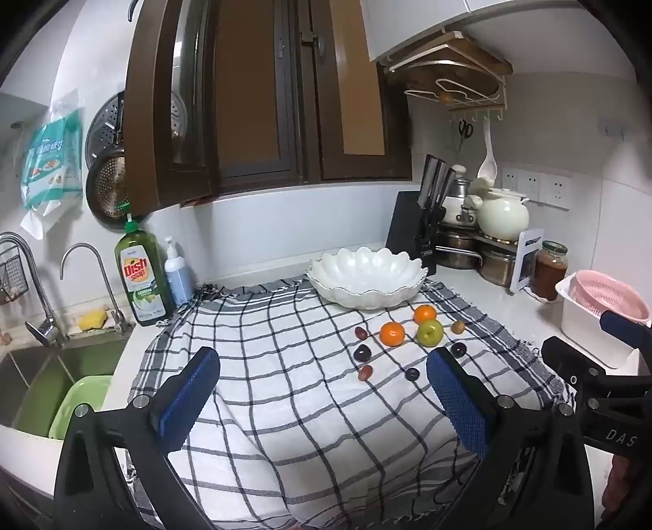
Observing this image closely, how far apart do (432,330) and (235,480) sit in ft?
1.185

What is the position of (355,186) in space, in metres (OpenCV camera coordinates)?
(0.094, -0.265, 0.702)

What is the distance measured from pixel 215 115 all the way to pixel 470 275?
920mm

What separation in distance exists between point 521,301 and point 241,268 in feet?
2.491

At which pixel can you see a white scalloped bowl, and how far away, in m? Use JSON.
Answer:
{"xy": [367, 281], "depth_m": 0.644}

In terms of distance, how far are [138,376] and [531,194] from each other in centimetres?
106.8

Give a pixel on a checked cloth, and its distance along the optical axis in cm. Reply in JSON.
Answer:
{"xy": [285, 407], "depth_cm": 30.4}

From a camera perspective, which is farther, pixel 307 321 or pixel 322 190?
pixel 322 190

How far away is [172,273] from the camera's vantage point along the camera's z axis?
526mm

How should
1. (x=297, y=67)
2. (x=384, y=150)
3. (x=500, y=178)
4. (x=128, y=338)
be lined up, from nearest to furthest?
(x=128, y=338), (x=297, y=67), (x=500, y=178), (x=384, y=150)

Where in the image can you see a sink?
(36, 378)

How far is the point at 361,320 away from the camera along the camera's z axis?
1.620 ft

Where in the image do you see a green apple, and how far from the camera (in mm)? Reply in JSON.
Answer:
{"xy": [429, 333], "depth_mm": 383}

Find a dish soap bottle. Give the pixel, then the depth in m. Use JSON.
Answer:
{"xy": [140, 281], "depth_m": 0.460}

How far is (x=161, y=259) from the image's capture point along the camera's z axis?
0.537 meters

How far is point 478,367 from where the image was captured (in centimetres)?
32.9

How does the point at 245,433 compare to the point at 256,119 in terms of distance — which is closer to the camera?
the point at 245,433

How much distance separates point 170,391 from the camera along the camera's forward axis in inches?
2.71

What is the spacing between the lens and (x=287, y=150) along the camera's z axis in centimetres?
72.9

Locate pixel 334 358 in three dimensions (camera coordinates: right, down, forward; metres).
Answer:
(0.019, 0.133, 0.394)

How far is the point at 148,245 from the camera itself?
46.1 cm

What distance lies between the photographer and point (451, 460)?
206mm
